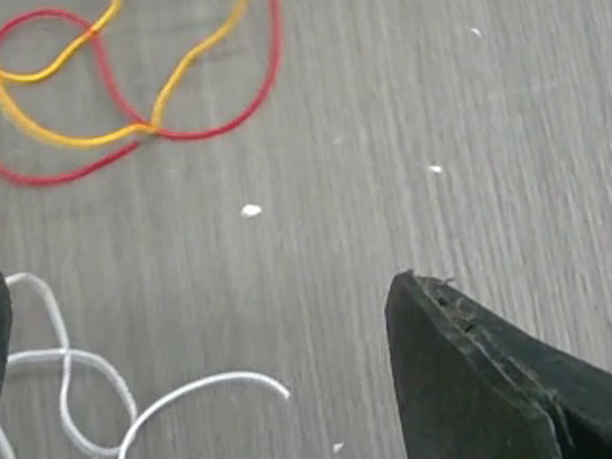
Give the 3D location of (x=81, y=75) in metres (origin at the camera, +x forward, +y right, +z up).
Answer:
(0.281, -0.079, 0.054)

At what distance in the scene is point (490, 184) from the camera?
10.91 inches

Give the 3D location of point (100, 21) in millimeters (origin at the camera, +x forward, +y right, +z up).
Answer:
(283, -73, 73)

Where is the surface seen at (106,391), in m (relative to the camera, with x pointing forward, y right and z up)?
(0.268, -0.066, -0.053)

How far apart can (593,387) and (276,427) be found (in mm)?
182

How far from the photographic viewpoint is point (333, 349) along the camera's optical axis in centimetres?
27.1

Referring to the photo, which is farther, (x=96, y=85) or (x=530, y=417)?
(x=96, y=85)

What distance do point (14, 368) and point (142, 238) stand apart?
0.061 metres

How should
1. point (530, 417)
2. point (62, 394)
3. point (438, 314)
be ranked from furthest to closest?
point (62, 394), point (438, 314), point (530, 417)

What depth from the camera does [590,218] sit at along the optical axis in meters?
0.276

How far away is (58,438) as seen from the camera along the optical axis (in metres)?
0.266

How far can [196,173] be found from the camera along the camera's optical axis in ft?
0.910

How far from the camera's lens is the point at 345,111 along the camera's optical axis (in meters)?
0.280

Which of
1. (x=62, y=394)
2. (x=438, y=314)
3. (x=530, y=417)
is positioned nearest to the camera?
(x=530, y=417)

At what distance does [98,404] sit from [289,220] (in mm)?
87

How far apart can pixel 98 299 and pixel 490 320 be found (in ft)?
0.584

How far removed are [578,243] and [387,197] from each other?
6.2 centimetres

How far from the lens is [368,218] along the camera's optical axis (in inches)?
10.85

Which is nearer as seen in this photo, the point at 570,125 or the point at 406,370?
the point at 406,370

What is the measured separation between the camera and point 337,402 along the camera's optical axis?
26.9 centimetres

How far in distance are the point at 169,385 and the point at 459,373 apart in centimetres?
17.1

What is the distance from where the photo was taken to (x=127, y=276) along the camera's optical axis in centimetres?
27.3

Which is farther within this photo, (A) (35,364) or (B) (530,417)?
(A) (35,364)
